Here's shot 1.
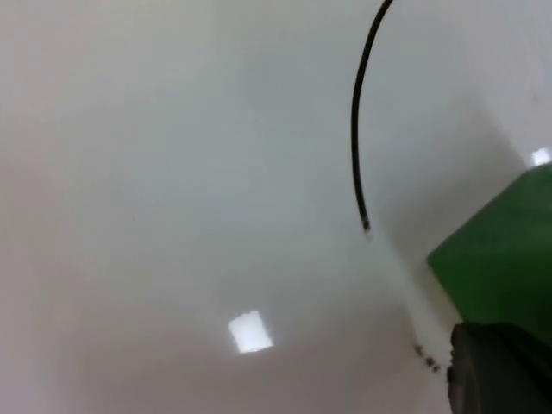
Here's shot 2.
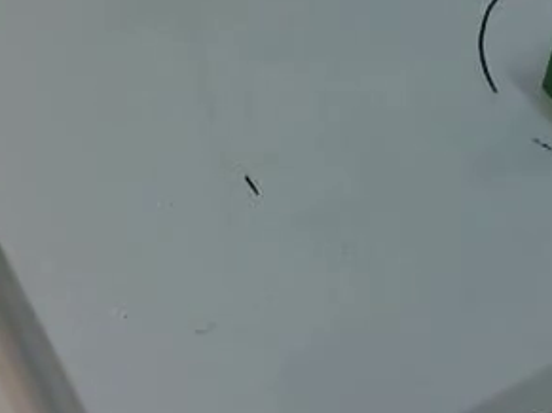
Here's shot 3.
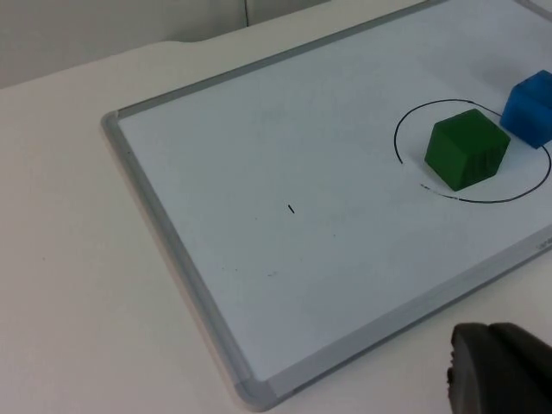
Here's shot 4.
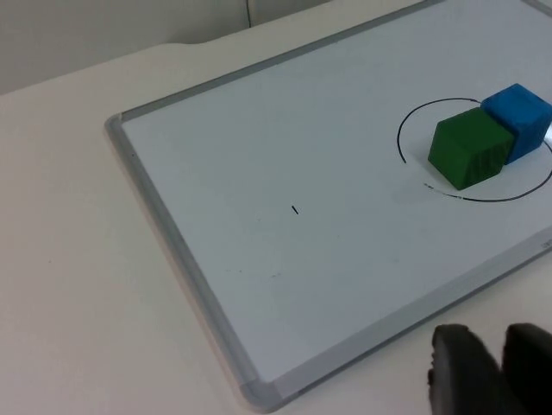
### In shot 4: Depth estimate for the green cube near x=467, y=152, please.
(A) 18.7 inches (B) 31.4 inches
(A) 18.7 inches

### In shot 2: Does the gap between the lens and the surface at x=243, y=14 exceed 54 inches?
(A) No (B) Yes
(A) No

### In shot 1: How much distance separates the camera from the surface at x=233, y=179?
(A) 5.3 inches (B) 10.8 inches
(A) 5.3 inches

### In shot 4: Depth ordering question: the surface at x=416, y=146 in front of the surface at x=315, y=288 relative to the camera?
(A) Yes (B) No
(B) No

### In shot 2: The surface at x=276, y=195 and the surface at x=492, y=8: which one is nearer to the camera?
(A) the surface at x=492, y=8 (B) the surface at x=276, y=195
(B) the surface at x=276, y=195

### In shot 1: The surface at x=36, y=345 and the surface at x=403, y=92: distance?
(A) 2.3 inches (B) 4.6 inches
(B) 4.6 inches

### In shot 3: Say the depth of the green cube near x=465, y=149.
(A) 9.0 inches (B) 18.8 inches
(B) 18.8 inches

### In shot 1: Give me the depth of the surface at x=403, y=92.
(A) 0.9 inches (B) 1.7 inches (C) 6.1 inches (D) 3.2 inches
(C) 6.1 inches

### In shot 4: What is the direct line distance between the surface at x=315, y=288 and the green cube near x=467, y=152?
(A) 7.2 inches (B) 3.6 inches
(A) 7.2 inches

